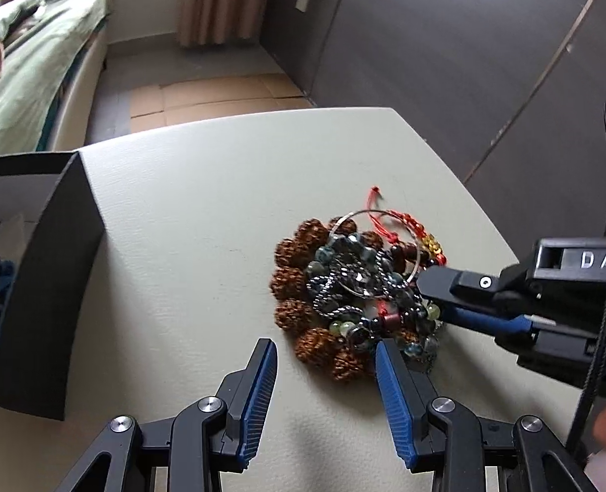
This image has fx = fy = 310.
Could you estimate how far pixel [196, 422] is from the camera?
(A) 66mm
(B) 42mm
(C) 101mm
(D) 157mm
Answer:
A
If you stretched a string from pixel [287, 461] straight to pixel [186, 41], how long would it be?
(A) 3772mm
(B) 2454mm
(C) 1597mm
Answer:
C
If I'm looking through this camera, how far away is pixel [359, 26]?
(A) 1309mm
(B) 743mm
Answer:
B
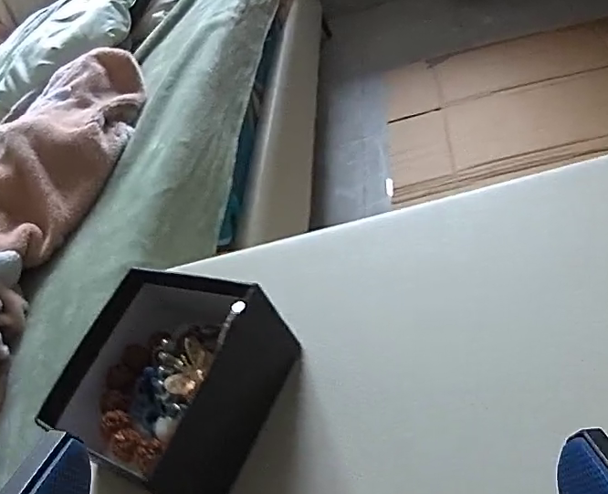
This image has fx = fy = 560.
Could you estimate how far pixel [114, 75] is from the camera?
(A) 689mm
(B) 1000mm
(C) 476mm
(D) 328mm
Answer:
A
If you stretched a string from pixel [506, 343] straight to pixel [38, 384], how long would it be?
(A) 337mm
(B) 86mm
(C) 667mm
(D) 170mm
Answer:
A
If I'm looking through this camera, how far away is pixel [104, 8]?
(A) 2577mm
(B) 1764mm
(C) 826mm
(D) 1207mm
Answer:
C
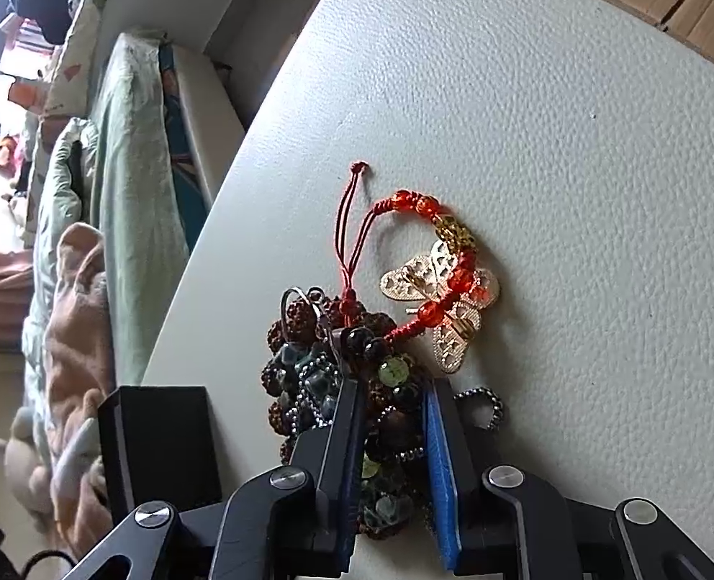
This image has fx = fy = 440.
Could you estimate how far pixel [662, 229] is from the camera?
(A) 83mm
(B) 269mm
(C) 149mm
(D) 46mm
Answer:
A
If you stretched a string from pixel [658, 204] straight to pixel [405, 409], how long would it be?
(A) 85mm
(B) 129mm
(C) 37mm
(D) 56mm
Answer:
A
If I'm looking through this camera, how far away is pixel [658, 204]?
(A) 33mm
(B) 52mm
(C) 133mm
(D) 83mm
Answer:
D
